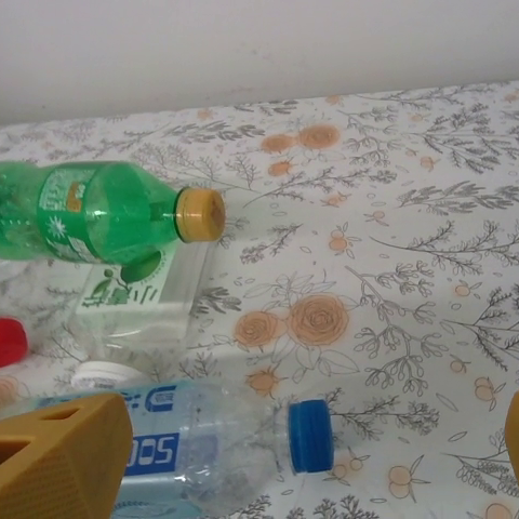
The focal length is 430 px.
(1) Is the green bottle at (x=111, y=213) closer to the left or right edge of the photo?
Solution: Left.
(2) Which direction should a lid resting on the blue-labelled bottle at (x=210, y=443) be shifted in the image to cover the green bottle at (x=111, y=213) instead, left or right?
Solution: Left.
